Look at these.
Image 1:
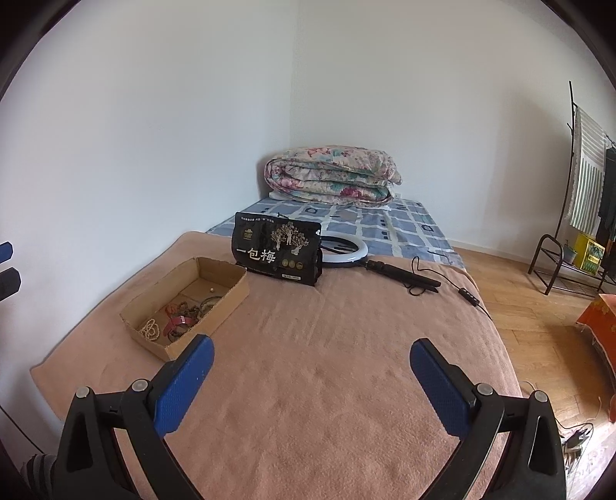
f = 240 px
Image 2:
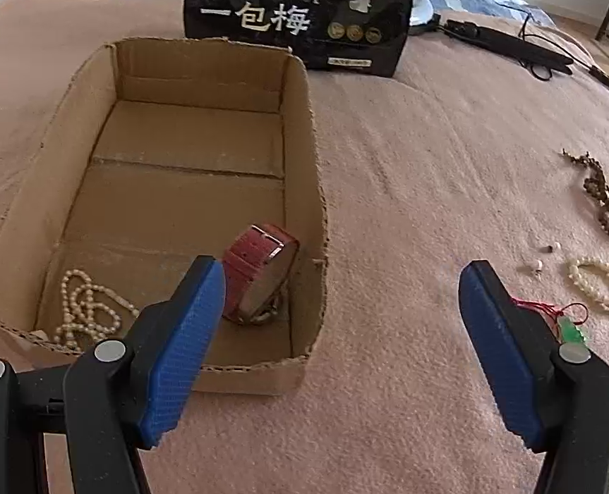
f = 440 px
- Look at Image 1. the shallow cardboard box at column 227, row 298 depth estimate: 42.9 centimeters
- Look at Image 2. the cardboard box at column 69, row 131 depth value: 26.7 centimeters
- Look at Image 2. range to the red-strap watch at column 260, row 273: 21.3 centimeters
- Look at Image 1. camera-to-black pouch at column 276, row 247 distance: 57.3 centimeters
